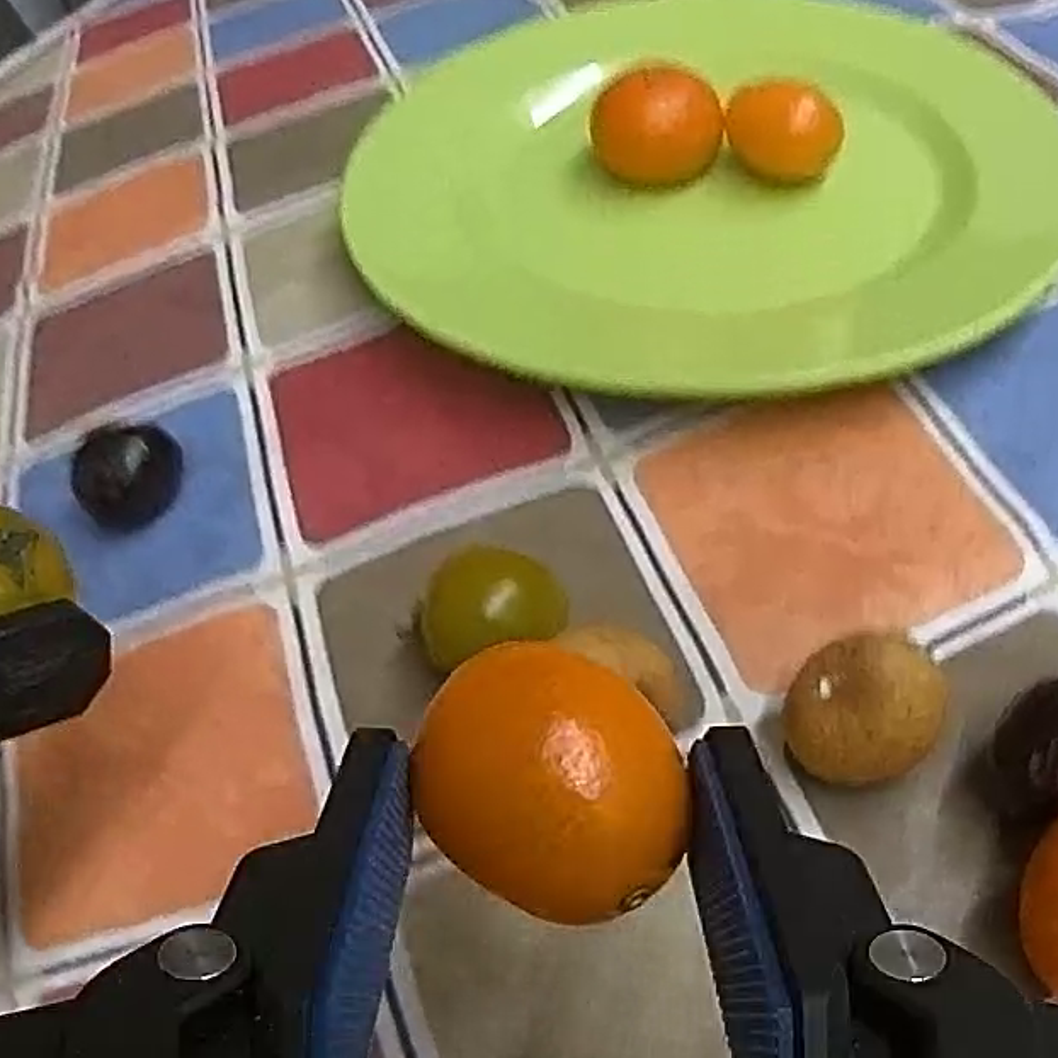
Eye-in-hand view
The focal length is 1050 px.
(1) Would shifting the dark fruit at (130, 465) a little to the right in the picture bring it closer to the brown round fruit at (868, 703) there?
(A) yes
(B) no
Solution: A
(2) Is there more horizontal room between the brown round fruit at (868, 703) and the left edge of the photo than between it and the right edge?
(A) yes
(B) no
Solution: A
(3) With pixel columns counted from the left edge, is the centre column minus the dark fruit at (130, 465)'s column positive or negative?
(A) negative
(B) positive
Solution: B
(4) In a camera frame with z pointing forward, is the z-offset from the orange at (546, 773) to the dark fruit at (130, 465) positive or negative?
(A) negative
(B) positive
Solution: B
